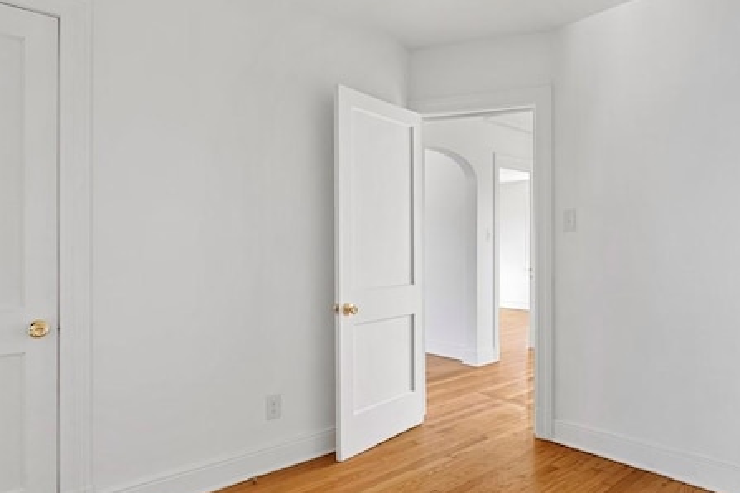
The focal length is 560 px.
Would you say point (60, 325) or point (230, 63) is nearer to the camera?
point (60, 325)

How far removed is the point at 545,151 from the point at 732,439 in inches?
72.6

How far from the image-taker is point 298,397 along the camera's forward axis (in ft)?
10.4

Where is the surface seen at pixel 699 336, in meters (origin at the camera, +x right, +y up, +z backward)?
(1.64, -0.45, -2.65)

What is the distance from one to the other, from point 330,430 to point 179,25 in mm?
2272

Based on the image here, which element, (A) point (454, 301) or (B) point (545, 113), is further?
(A) point (454, 301)

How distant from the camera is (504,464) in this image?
9.73ft

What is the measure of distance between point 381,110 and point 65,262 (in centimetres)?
188

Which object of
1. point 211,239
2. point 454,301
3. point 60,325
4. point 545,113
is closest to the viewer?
point 60,325

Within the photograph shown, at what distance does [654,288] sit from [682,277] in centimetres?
16

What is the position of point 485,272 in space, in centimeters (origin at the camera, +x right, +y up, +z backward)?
(120, -26, -568)

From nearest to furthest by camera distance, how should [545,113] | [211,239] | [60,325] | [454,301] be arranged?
[60,325], [211,239], [545,113], [454,301]

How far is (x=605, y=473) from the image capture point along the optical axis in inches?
110

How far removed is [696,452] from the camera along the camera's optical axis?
2646 mm

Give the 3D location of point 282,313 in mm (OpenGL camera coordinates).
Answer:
(-467, -364, -3081)

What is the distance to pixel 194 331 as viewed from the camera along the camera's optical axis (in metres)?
2.73

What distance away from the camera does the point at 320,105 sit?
3.26 meters

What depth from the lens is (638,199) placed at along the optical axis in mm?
2920

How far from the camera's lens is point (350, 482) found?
2822mm

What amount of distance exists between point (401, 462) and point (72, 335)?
174 centimetres

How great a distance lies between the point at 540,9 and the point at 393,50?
1.00 metres

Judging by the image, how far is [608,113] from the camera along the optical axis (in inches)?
121
